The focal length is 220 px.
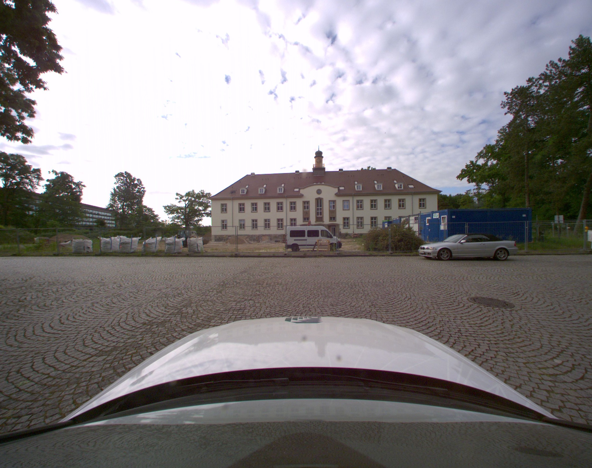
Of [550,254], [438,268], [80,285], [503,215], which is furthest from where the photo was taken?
[503,215]

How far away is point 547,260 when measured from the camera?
10.5 m

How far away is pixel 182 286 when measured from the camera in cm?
658

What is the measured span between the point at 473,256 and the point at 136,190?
93514mm

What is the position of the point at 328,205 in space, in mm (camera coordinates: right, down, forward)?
(6338, -6013, 48903)

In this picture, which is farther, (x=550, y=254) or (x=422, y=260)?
(x=550, y=254)

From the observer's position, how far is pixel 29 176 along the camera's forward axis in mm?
68046

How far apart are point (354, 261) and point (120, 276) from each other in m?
10.0

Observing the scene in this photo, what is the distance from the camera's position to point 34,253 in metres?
17.9

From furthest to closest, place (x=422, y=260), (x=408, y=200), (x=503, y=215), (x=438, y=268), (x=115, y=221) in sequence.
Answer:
1. (x=115, y=221)
2. (x=408, y=200)
3. (x=503, y=215)
4. (x=422, y=260)
5. (x=438, y=268)

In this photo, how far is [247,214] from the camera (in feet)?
166

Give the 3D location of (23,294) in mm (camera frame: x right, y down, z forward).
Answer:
(-7693, 1693, 6159)

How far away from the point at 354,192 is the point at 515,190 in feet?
83.7

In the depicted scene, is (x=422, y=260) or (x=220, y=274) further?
(x=422, y=260)

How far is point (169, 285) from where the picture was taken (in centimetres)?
663

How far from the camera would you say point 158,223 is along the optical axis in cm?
6888

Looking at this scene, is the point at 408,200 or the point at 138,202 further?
the point at 138,202

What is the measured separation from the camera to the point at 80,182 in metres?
73.8

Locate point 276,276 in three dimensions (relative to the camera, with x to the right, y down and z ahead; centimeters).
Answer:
(-82, 149, 766)

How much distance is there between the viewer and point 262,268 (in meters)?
9.49

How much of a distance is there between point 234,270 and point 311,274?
3.29 meters

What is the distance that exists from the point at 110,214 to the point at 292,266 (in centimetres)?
8984

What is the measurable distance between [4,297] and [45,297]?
3.77ft
